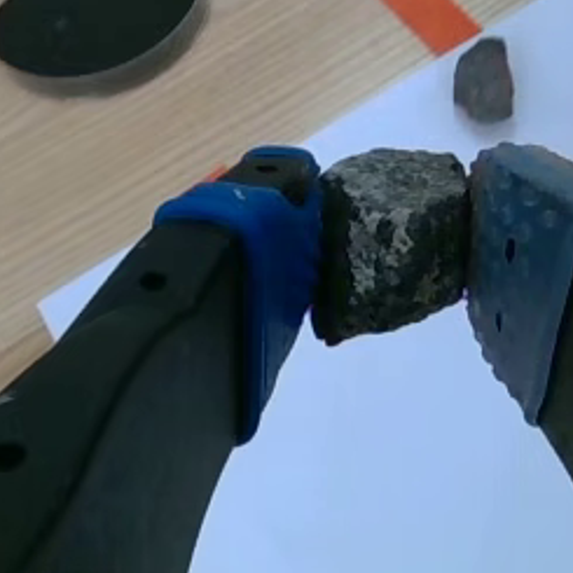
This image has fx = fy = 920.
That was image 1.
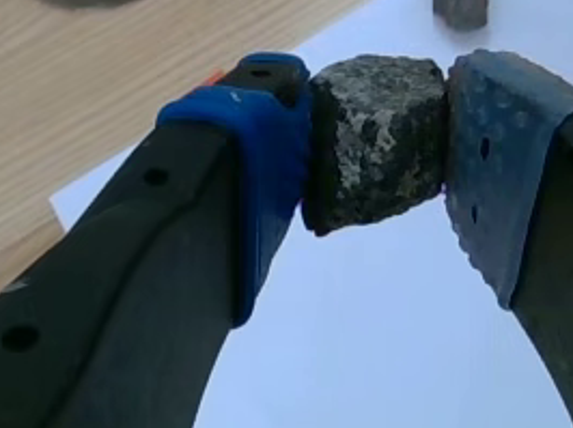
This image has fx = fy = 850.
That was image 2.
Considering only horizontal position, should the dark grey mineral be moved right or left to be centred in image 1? left
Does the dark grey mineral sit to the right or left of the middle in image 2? right
